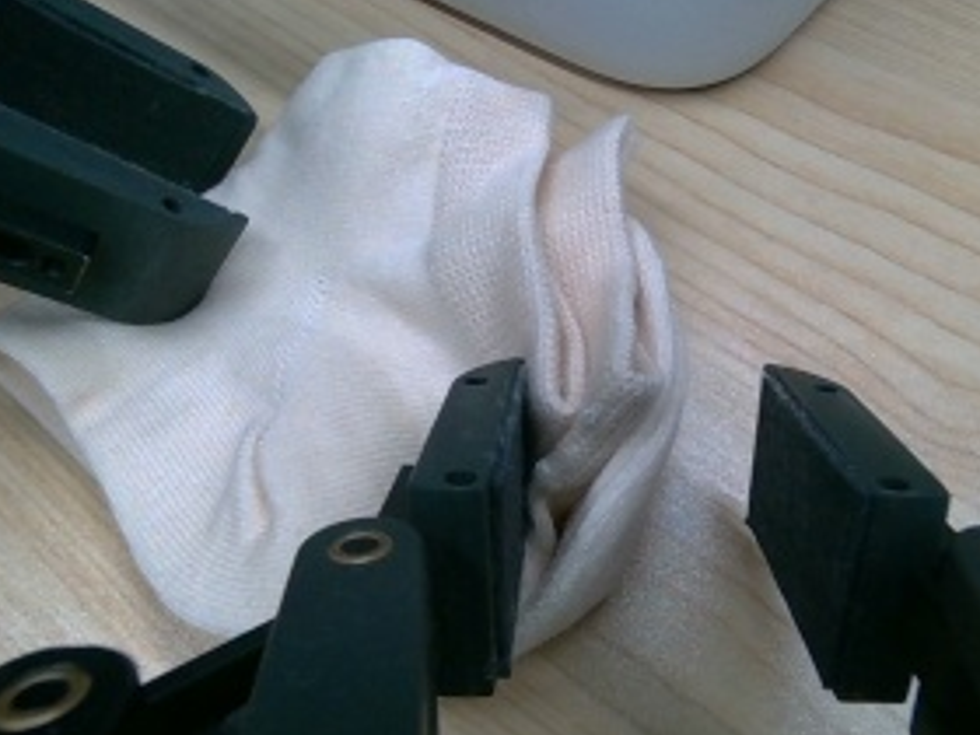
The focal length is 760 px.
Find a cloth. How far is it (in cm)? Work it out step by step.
Position in the image: (442, 253)
Edges: (146, 573), (623, 206)
Size in the image = √((623 − 146)² + (573 − 206)²) = 602 px
Real size ≈ 7.5 cm
Depth = focal length × real size / size in the image = 760 × 7.5 / 602 = 9.5 cm
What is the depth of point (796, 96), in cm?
16.0
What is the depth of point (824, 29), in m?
0.171
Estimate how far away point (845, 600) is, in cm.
7.2
